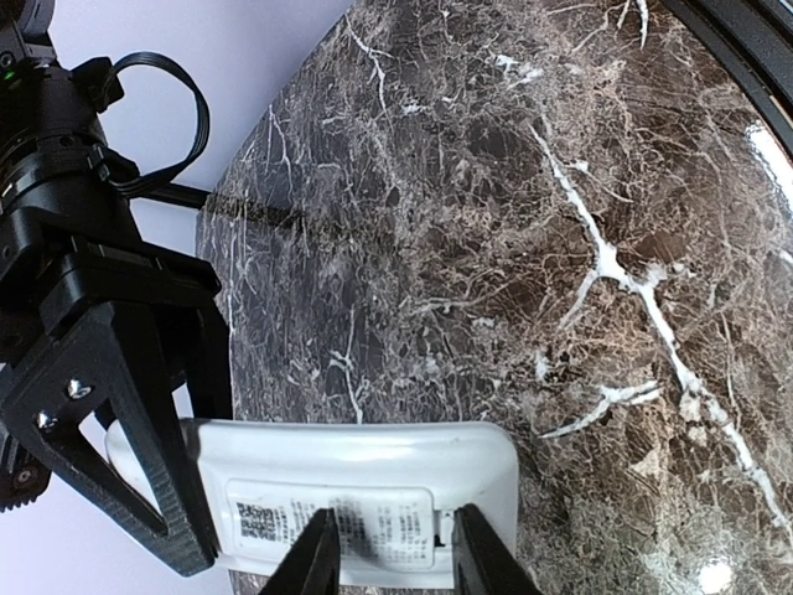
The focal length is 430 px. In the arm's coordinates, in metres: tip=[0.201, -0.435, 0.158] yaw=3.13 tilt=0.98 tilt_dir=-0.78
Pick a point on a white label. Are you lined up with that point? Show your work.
White label: at (387, 526)
Going straight down, the gripper lands at: (396, 524)
Offset right in the picture ≈ -0.003 m
Offset up in the picture ≈ -0.001 m
Picture right, in the arm's axes = (cos(yaw), sin(yaw)) = (cos(3.13), sin(3.13)) = (-1.000, 0.012)
Picture up, in the arm's axes = (-sin(yaw), cos(yaw)) = (-0.012, -1.000)
Move = offset right * picture right + offset up * picture up = -0.003 * (-1.000, 0.012) + (-0.001) * (-0.012, -1.000) = (0.003, 0.001) m
Target = tip + move = (0.201, -0.435) + (0.003, 0.001) = (0.204, -0.434) m
Distance to move = sqrt(0.003^2 + 0.001^2) = 0.003 m
Lined up (within 0.02 m)? 0.003 < 0.02, so yes
